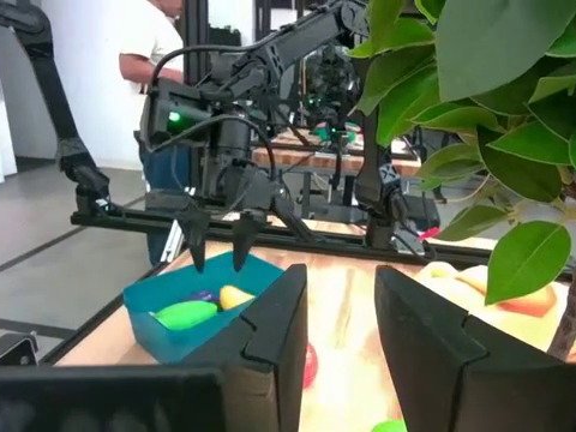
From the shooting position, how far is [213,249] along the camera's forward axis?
2.491 feet

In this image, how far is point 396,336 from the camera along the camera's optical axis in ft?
0.295

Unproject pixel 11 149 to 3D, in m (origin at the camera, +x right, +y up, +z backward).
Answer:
(-2.874, 0.695, -4.229)

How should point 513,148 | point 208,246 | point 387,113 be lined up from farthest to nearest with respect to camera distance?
point 208,246 → point 387,113 → point 513,148

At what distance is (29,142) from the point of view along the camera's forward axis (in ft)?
14.447

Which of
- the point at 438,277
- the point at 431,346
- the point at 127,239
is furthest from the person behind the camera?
the point at 127,239

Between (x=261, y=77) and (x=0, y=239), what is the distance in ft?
10.715

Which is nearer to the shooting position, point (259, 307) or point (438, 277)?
point (259, 307)

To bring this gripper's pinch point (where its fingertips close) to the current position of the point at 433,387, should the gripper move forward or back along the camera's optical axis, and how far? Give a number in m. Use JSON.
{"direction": "back", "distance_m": 0.037}

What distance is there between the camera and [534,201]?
0.121 meters

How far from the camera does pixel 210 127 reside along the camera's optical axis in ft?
1.519

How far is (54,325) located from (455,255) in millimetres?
2046

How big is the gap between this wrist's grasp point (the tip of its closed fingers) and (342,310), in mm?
485

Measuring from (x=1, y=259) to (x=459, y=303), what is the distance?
118.90 inches

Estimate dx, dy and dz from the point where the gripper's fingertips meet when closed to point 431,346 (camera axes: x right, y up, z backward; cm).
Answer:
(0.9, -0.6, 3.7)

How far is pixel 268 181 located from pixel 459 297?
333mm

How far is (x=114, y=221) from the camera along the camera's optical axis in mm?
848

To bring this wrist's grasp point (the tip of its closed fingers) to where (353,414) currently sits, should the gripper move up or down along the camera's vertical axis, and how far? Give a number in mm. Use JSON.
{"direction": "down", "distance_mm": 184}

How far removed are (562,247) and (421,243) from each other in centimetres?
66.6

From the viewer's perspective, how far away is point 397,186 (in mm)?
703

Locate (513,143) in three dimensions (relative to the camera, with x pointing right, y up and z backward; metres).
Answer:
(0.059, 0.019, -0.098)

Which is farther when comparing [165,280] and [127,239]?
[127,239]

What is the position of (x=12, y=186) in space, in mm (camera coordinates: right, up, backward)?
(-2788, 299, -4122)

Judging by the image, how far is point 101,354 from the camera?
470 mm

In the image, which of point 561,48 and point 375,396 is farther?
point 375,396

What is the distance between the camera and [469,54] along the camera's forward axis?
0.085m

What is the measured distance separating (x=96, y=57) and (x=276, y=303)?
4292 mm
